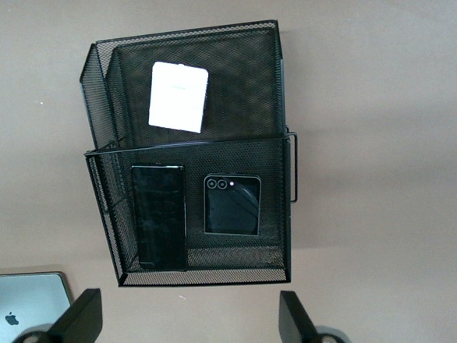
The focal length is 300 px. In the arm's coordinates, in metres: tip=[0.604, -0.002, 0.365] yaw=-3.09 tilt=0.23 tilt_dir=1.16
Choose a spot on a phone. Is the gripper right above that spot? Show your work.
Phone: at (158, 183)
Spot straight below the gripper: (220, 180)
Gap right in the picture ≈ -0.079 m
Gap up in the picture ≈ -0.006 m
Picture right, in the arm's axes = (cos(yaw), sin(yaw)) = (cos(-3.09), sin(-3.09)) = (-0.999, -0.052)
Picture up, in the arm's axes = (-sin(yaw), cos(yaw)) = (0.052, -0.999)
Move = gap right × picture right + gap up × picture up = -0.079 × (-0.999, -0.052) + (-0.006) × (0.052, -0.999) = (0.079, 0.010) m
Goal = tip + move = (0.604, -0.002) + (0.079, 0.010) = (0.683, 0.008) m
Length of the move = √(0.079² + 0.010²) = 0.080 m
Lined up (within 0.02 m)? 0.080 ≥ 0.02, so no
